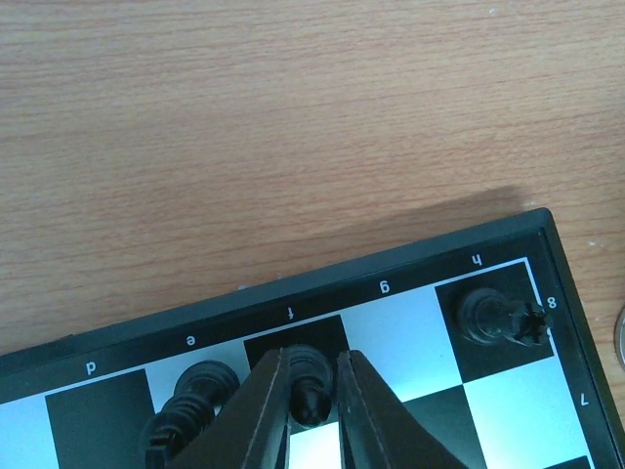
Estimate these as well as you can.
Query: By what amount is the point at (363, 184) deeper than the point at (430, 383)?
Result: 0.023 meters.
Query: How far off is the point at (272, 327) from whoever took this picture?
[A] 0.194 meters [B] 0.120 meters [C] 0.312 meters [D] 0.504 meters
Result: B
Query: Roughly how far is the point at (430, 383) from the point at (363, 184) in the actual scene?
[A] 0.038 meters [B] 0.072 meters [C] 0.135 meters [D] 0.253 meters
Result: B
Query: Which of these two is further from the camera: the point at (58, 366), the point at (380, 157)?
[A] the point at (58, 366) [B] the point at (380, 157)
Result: B
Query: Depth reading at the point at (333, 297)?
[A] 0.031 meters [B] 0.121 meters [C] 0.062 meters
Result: B
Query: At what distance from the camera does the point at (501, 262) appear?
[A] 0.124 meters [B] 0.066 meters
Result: A
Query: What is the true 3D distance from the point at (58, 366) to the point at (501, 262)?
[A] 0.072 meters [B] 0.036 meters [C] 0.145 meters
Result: C
